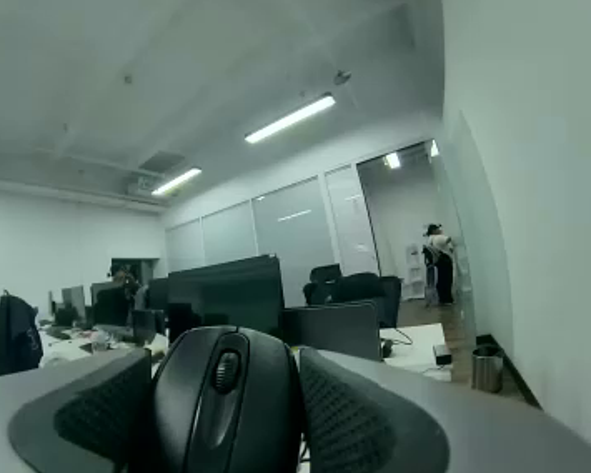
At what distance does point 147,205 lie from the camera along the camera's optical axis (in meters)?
5.134

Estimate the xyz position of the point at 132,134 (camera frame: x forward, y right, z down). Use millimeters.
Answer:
(3725, -2884, -1903)

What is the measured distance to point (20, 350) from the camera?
79.6cm

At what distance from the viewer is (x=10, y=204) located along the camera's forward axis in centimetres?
282.6

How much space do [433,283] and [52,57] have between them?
24.618 ft

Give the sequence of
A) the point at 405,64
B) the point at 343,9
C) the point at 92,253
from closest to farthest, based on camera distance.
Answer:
the point at 343,9
the point at 405,64
the point at 92,253

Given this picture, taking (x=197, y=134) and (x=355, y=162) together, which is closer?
(x=355, y=162)

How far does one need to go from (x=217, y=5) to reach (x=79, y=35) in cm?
161.0

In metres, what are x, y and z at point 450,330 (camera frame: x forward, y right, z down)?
(3.604, 2.349, 1.371)

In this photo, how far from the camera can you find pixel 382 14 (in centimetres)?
276.2

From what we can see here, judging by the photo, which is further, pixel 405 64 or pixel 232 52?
pixel 405 64

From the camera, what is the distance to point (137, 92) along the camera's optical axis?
2.855 meters

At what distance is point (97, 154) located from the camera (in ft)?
12.643

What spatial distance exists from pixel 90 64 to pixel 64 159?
2845 millimetres

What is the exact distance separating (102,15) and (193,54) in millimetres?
1234

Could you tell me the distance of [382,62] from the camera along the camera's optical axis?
3554 mm

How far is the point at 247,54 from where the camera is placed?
9.507 ft

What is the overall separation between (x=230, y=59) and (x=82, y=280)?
4.994 m

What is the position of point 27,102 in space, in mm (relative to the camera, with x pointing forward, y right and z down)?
(1970, -3622, -1938)

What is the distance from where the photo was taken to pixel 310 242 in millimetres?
3965

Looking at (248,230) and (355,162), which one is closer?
(355,162)

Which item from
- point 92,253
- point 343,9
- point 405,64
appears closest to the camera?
point 343,9

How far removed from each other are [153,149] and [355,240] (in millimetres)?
3820
